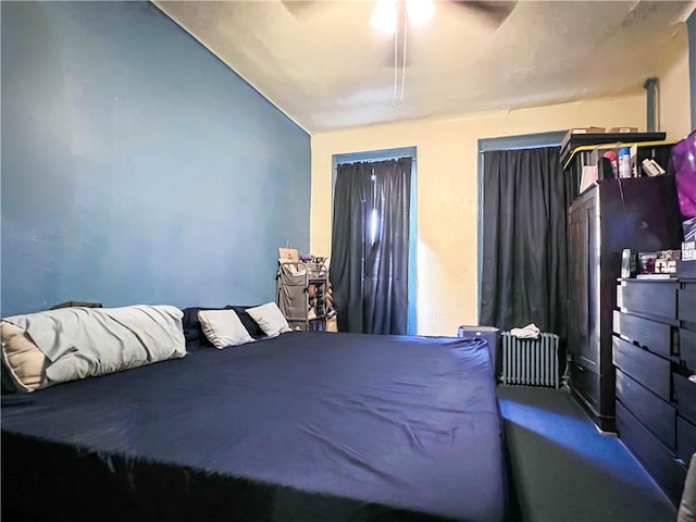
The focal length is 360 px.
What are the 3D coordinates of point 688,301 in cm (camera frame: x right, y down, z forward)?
(142, 17, 151)

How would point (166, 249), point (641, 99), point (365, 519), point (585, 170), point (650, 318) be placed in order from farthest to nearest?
point (641, 99), point (585, 170), point (166, 249), point (650, 318), point (365, 519)

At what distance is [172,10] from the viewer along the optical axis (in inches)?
92.1

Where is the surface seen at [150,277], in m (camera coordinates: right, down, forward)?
(-1.23, 0.11, 2.27)

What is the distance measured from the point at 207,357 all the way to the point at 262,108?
7.95ft

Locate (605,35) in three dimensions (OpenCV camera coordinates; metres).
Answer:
(1.78, -1.56, 2.51)

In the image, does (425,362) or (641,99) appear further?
(641,99)

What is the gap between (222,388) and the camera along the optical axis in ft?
4.85

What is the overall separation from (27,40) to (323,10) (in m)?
1.57

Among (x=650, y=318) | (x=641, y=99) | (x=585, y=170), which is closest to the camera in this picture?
(x=650, y=318)

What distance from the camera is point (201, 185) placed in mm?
2674

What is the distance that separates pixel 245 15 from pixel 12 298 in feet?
6.85

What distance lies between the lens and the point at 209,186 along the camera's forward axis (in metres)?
2.75

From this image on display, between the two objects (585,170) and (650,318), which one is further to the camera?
(585,170)

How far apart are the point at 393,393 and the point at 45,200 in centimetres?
182

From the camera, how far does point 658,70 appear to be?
292cm

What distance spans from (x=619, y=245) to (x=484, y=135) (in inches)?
75.3

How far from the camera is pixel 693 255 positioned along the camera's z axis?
1.54 meters

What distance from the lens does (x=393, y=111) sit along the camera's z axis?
379cm

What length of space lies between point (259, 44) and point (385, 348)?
7.78ft

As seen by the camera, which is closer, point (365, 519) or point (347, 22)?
point (365, 519)

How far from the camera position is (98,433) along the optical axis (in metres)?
1.05

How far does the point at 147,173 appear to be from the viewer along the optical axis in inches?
88.4
